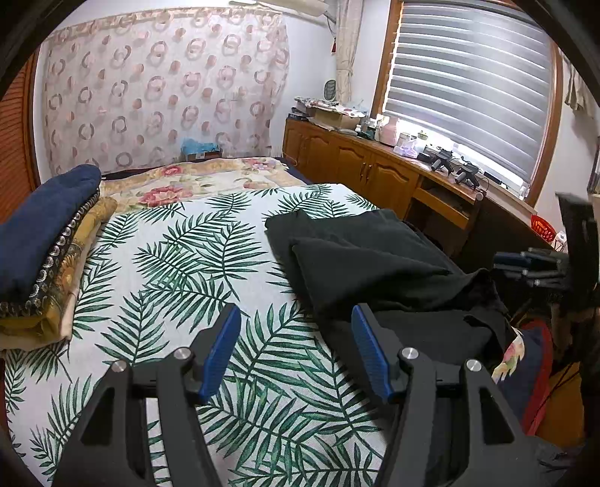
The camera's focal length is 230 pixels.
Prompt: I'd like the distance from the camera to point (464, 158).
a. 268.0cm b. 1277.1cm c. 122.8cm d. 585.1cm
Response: c. 122.8cm

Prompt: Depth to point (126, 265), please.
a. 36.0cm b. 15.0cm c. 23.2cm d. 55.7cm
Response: c. 23.2cm

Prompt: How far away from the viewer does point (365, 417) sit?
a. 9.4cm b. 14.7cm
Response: b. 14.7cm

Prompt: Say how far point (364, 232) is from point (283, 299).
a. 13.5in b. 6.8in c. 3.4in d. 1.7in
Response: b. 6.8in

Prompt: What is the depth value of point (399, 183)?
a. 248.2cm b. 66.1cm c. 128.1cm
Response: c. 128.1cm

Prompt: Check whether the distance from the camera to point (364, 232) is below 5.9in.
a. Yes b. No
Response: b. No

